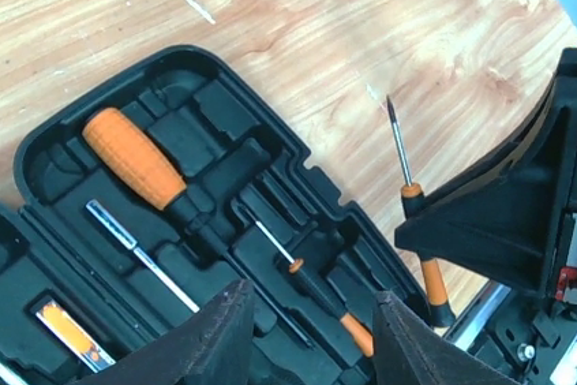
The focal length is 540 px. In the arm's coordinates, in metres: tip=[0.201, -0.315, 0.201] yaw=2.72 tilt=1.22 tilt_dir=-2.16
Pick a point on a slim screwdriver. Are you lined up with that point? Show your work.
Slim screwdriver: at (412, 194)
Spot straight below the gripper: (174, 350)
Error right in the image ≈ 0.100 m
Error up in the image ≈ 0.083 m
Image right, in the arm's axes = (cos(yaw), sin(yaw)) = (cos(2.72), sin(2.72)) = (-0.912, 0.409)
Image up, in the arm's axes = (-sin(yaw), cos(yaw)) = (-0.409, -0.912)
Move = error right × image right + error up × image up = 0.100 × (-0.912, 0.409) + 0.083 × (-0.409, -0.912) = (-0.125, -0.035) m
Target = tip + move = (0.201, -0.315) + (-0.125, -0.035) = (0.076, -0.350) m
Distance to move = √((-0.125)² + (-0.035)²) = 0.130 m
Lined up (within 0.02 m)? 0.130 ≥ 0.02, so no
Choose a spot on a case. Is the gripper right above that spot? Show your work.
Case: at (238, 156)
Spot straight below the gripper: (174, 350)
Error right in the image ≈ 0.025 m
Error up in the image ≈ 0.125 m
Image right, in the arm's axes = (cos(yaw), sin(yaw)) = (cos(2.72), sin(2.72)) = (-0.912, 0.409)
Image up, in the arm's axes = (-sin(yaw), cos(yaw)) = (-0.409, -0.912)
Move = error right × image right + error up × image up = 0.025 × (-0.912, 0.409) + 0.125 × (-0.409, -0.912) = (-0.074, -0.104) m
Target = tip + move = (0.201, -0.315) + (-0.074, -0.104) = (0.127, -0.419) m
Distance to move = √((-0.074)² + (-0.104)²) = 0.128 m
Lined up (within 0.02 m)? 0.128 ≥ 0.02, so no
